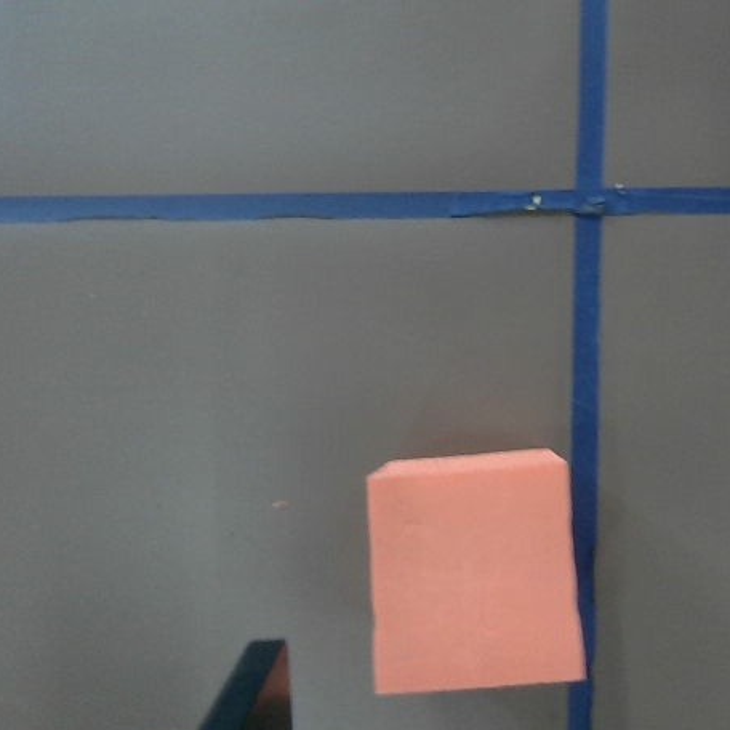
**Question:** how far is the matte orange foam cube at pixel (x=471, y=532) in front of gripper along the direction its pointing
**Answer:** 5.3 cm.

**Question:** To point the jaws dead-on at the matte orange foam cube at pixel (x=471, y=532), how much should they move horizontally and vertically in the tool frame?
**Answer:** Left: 0.8 cm; up: 1.1 cm.

